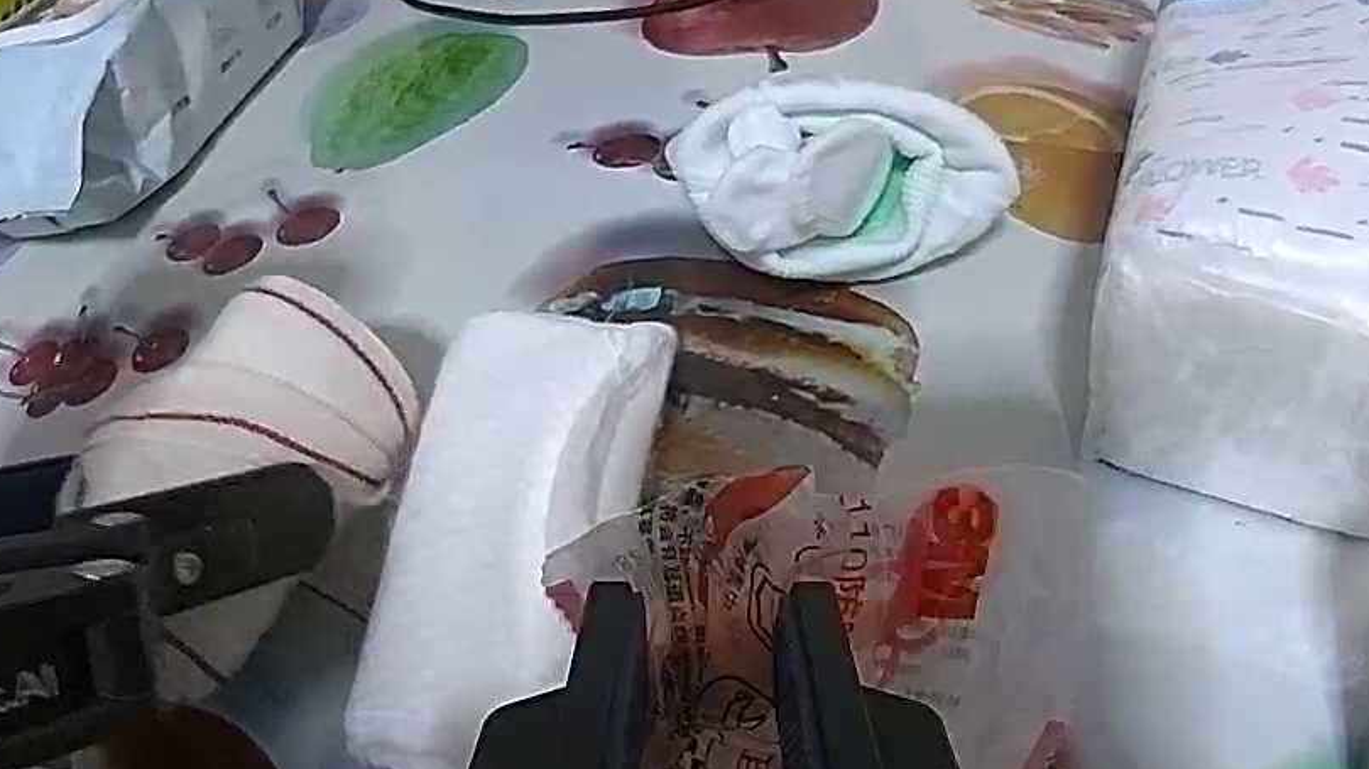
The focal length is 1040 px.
> Once the photo is flipped left to right, which side of the frame holds the tissue pack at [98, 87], left or right?
right
> Does the left half of the photo contain more or less of the tissue pack than the right half?
more
